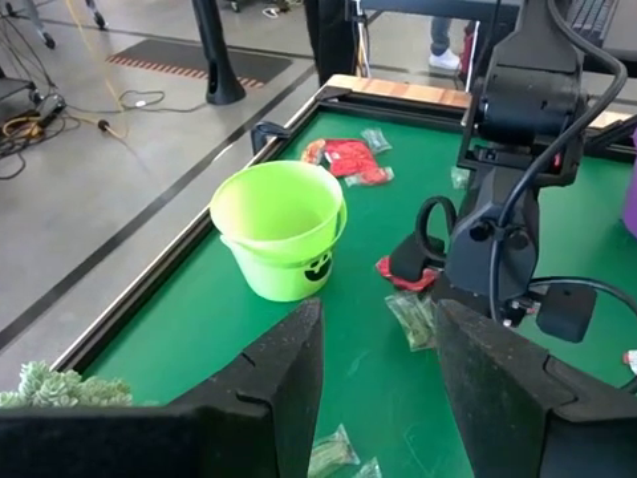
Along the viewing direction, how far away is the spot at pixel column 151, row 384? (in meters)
The depth is 0.460 m.
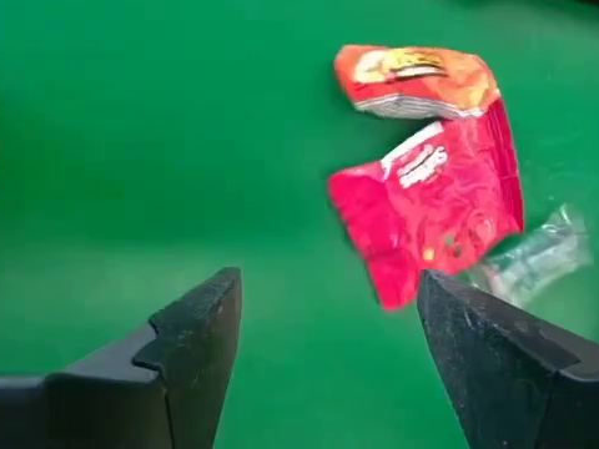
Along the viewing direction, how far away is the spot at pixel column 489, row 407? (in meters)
The depth is 0.075 m.
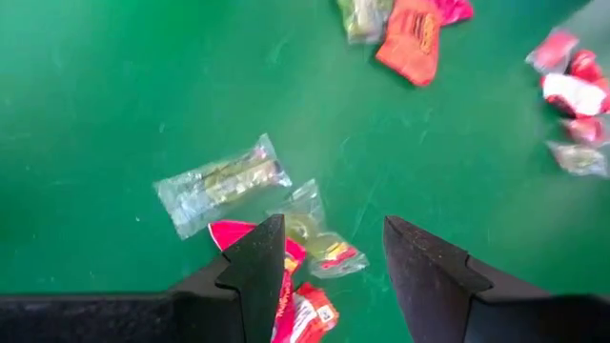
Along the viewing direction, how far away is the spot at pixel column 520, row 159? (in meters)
The depth is 0.295 m.
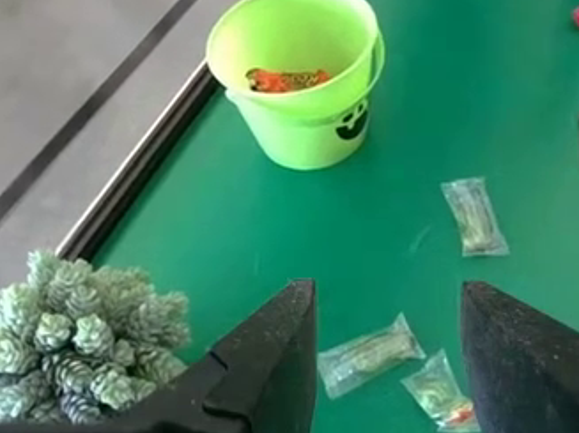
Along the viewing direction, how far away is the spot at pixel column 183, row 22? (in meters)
The depth is 2.153 m.
